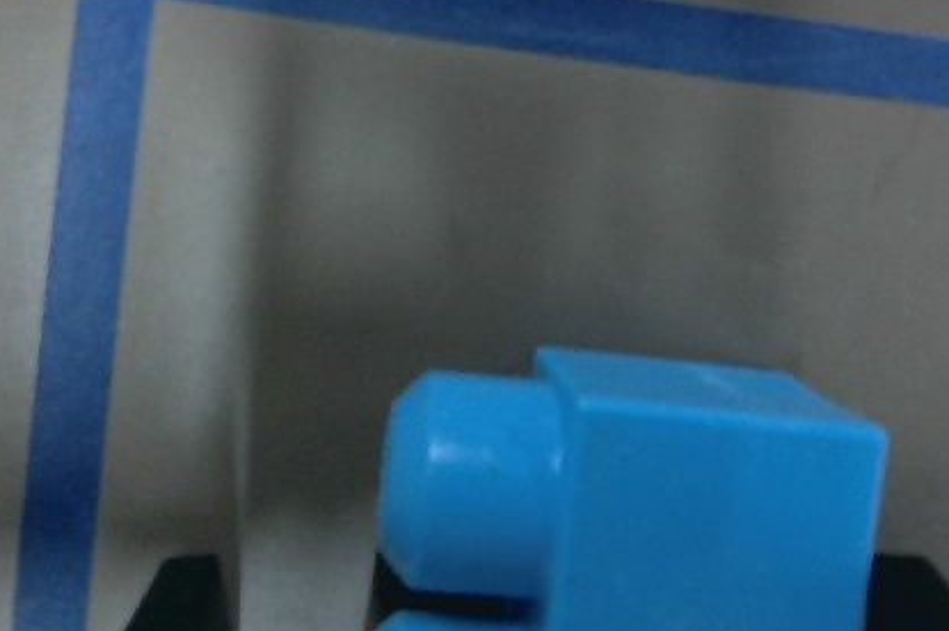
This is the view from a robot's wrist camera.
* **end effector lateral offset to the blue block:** 1.2 cm to the right.
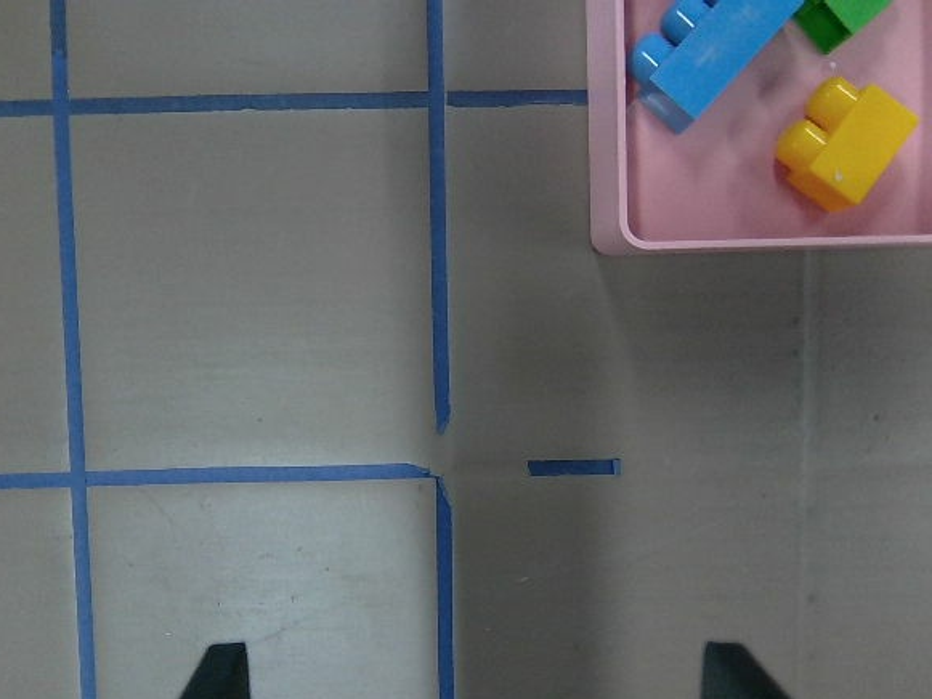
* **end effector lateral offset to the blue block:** 14.0 cm to the right.
